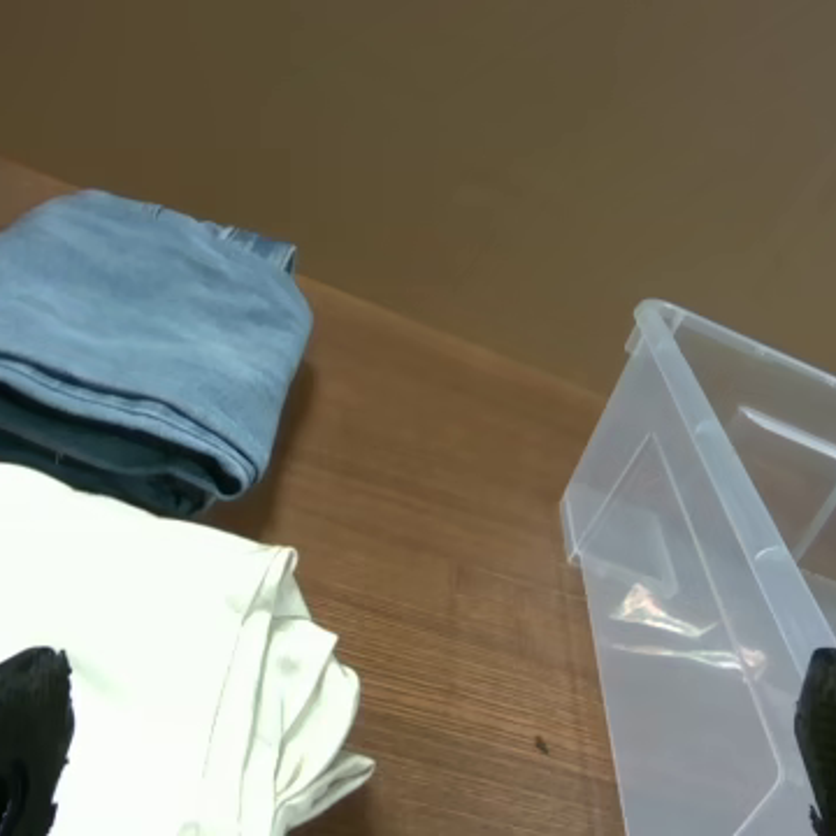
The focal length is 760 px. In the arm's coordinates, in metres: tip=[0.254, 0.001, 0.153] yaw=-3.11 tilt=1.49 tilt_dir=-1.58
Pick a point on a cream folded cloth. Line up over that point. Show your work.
Cream folded cloth: pixel (1, 628)
Spot straight below the gripper: below the image
Error right in the image ≈ -0.077 m
Error up in the image ≈ 0.073 m
Image right, in the arm's axes = (cos(yaw), sin(yaw)) = (cos(-3.11), sin(-3.11)) = (-1.000, -0.032)
Image up, in the arm's axes = (-sin(yaw), cos(yaw)) = (0.032, -1.000)
Move = error right × image right + error up × image up = -0.077 × (-1.000, -0.032) + 0.073 × (0.032, -1.000) = (0.079, -0.071) m
New position = tip + move = (0.254, 0.001) + (0.079, -0.071) = (0.333, -0.070) m
Length of the move = √(0.079² + (-0.071)²) = 0.106 m
Already lined up (within 0.02 m)? 0.106 ≥ 0.02, so no
